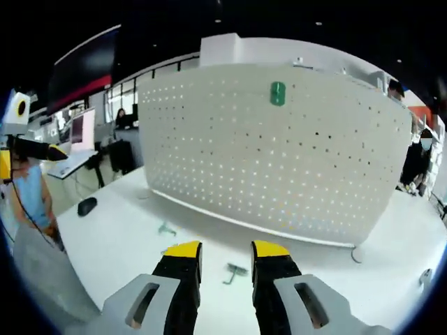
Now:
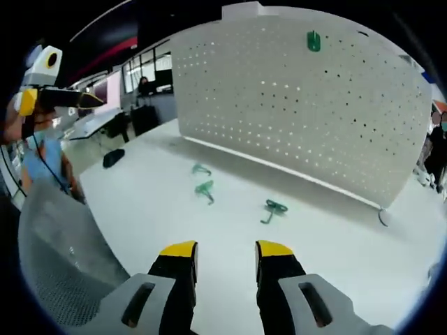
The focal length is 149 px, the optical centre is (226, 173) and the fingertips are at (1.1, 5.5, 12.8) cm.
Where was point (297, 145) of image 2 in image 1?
[269, 198]
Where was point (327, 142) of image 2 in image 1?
[300, 190]
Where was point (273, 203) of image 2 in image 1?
[233, 265]
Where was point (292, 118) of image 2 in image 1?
[260, 173]
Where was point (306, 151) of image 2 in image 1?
[278, 202]
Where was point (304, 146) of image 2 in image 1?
[276, 198]
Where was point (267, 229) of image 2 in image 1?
[229, 289]
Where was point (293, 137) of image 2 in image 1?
[265, 189]
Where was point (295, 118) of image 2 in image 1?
[263, 173]
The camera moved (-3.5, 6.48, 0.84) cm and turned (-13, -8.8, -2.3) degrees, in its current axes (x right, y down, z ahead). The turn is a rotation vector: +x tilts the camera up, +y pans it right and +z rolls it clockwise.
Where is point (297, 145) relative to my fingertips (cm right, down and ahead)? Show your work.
Same point in image 1: (269, 198)
Lens distortion: too large to triangulate
Depth ≈ 30.1 cm
Right of the camera ≈ 15.9 cm
Down from the camera ≈ -6.2 cm
Offset = (right, down, depth) − fingertips = (15.9, -6.2, 30.1) − (1.1, 5.5, 12.8) = (14.8, -11.7, 17.3) cm
If I closed now, would that point be between the fingertips? no
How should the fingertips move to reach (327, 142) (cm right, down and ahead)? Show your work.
Same point in image 1: (300, 190)
Lens distortion: too large to triangulate
Depth ≈ 25.3 cm
Right of the camera ≈ 21.3 cm
Down from the camera ≈ -6.6 cm
Offset = (right, down, depth) − fingertips = (21.3, -6.6, 25.3) − (1.1, 5.5, 12.8) = (20.2, -12.1, 12.5) cm
If I closed now, would that point be between the fingertips? no
